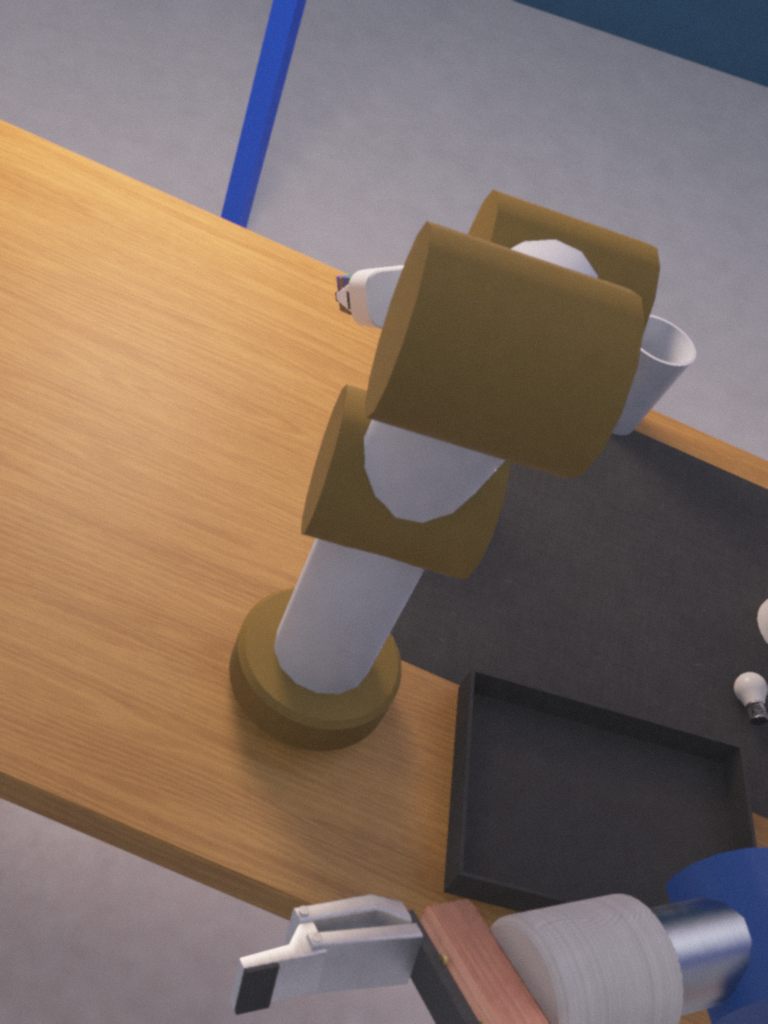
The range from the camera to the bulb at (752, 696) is 32.9 inches.
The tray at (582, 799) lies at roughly 29.2 inches from the camera.
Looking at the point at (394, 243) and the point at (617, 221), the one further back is the point at (617, 221).
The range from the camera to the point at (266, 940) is 53.2 inches.
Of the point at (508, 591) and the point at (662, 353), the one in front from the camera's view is the point at (508, 591).
